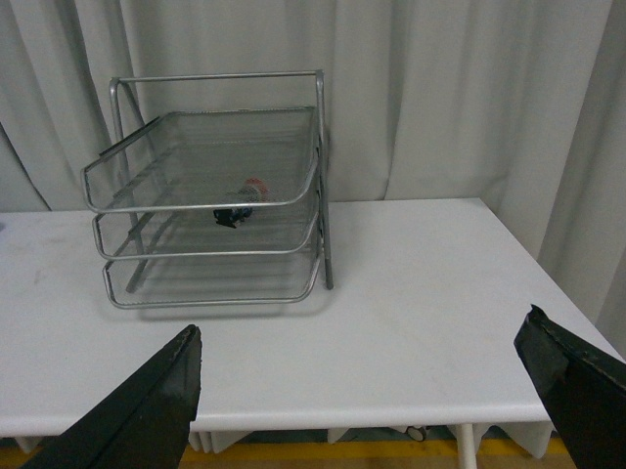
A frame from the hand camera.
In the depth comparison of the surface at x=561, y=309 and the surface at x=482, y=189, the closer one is the surface at x=561, y=309.
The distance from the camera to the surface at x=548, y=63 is 61.7 cm.
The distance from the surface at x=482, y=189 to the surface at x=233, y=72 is 50.2 cm.
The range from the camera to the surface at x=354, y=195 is 75.3 cm.
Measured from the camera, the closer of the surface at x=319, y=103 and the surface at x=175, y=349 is the surface at x=175, y=349.
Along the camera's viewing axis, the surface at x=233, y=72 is 61.8 cm out.
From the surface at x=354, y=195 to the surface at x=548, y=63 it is 38.1 cm.
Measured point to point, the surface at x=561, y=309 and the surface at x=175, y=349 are 53.6 cm apart.
